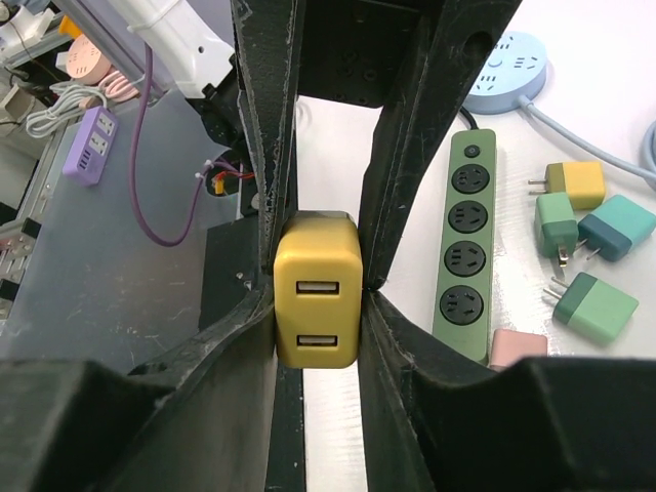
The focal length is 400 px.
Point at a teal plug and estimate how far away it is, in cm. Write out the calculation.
Position in the image: (618, 224)
Opposite edges: (598, 207), (631, 249)
Apparent span = √((631 - 598)² + (249 - 207)²) = 53 px
Physical span ≈ 4.3 cm
Distance from the camera = focal length · physical span / apparent span = 400 · 4.3 / 53 = 32.5 cm
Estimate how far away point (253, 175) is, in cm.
54.7
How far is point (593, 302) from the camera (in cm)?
31.4
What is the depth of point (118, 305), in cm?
54.6
